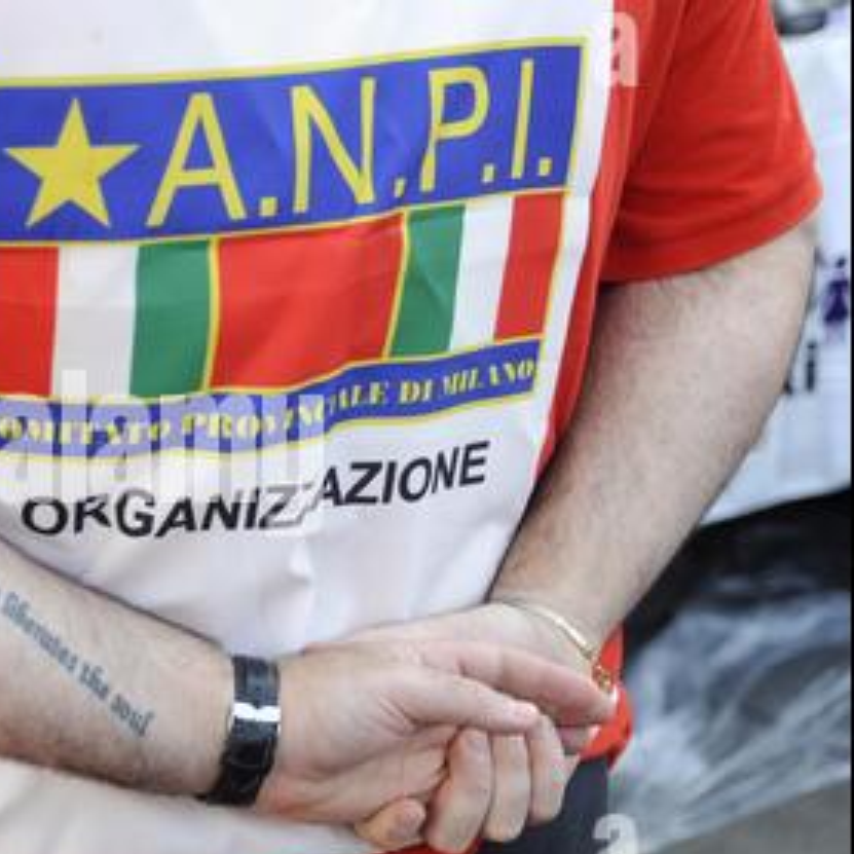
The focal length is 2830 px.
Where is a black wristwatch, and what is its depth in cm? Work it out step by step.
Position in the image: (248, 732)
Endpoints: (235, 803), (263, 661)
Size in the image = √((263 - 235)² + (803 - 661)²) = 145 px
True size ≈ 6.3 cm
Depth = focal length × true size / size in the image = 2830 × 6.3 / 145 = 123.0 cm
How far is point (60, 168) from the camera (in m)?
1.146
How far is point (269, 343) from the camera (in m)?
1.193
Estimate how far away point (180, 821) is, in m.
1.270
